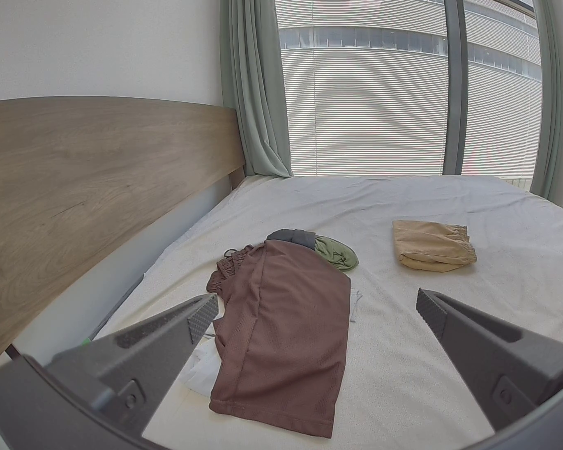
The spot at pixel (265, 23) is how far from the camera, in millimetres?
970
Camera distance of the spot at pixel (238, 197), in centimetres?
108.1
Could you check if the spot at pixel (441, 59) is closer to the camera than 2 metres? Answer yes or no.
yes
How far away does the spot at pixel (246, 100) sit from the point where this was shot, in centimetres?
118.1
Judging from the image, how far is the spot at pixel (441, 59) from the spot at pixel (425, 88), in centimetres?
29.3
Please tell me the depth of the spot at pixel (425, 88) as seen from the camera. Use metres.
1.143
